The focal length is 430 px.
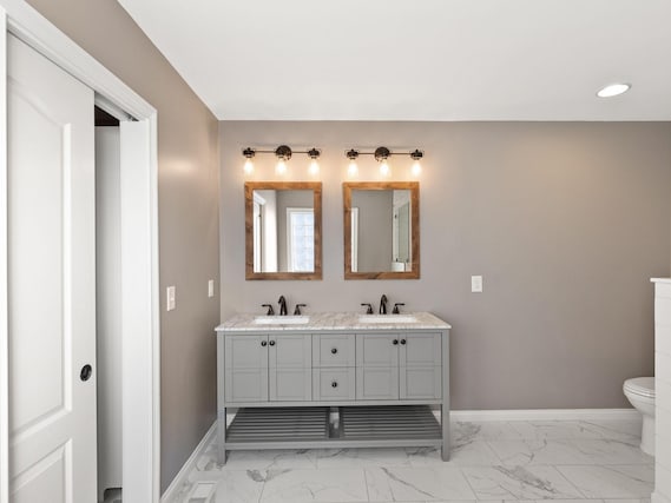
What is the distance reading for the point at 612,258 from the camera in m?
3.28

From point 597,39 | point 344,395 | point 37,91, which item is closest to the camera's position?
point 37,91

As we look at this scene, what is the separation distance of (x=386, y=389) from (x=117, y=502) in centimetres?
161

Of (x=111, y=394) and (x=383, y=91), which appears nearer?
(x=111, y=394)

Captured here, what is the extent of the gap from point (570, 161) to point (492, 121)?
68cm

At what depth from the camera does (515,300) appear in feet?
10.8

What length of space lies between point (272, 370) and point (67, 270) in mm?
1462

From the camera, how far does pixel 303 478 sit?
2.51 meters

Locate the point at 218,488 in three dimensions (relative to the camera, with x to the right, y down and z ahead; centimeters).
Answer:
(-66, 134, 242)

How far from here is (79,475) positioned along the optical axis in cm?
156

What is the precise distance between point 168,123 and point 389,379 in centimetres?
198

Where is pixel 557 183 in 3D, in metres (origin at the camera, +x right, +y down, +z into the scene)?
(1.71, -0.53, 3.28)

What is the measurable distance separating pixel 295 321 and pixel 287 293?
1.29ft

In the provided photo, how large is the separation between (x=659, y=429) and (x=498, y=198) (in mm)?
1773

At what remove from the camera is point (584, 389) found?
3284mm

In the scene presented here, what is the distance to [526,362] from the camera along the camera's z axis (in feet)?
10.8

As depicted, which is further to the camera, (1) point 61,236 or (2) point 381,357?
(2) point 381,357

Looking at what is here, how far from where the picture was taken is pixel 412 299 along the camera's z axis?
3.29 meters

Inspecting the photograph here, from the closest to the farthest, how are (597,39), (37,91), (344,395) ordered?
1. (37,91)
2. (597,39)
3. (344,395)

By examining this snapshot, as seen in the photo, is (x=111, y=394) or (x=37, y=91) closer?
(x=37, y=91)

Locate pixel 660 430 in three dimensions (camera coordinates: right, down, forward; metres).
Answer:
(1.66, 0.92, 2.17)

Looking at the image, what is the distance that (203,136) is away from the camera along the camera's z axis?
9.55ft

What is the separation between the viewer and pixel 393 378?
2.69 metres
